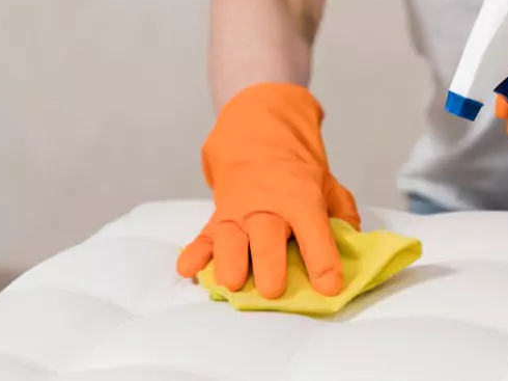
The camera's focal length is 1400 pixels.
Is the separation between the white spray nozzle and the camera under 65 centimetres?
No.
Is the separation between the point at (287, 9) and the camera under 200 centimetres?
Yes.
Is the separation between the orange rubber glove at (271, 193) and the camera under 200 centimetres?
Yes.
Is the separation between the yellow cleaning cloth and the camera under 50 centimetres?
No.
Is the separation between the point at (287, 106) and the camera under 160 centimetres?
Yes.
Is the separation between the point at (101, 286) and the camera under 50 centimetres?
No.
How far back from the lens is the point at (483, 290), in cm? Reply in plain English.
Estimated at 110.1 centimetres.
